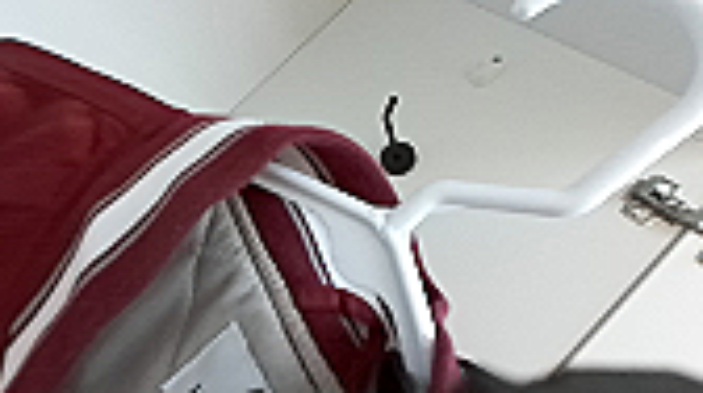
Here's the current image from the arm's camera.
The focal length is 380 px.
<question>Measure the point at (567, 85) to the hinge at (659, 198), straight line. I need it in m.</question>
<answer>I get 0.156m.</answer>
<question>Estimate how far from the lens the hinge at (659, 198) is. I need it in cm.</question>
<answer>About 36.2cm.</answer>
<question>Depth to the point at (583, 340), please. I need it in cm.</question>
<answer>Looks like 32.9cm.</answer>
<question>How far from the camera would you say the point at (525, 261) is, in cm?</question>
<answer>Somewhere near 36.9cm.</answer>
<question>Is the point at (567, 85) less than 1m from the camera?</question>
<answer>yes</answer>
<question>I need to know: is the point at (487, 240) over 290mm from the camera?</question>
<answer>yes</answer>
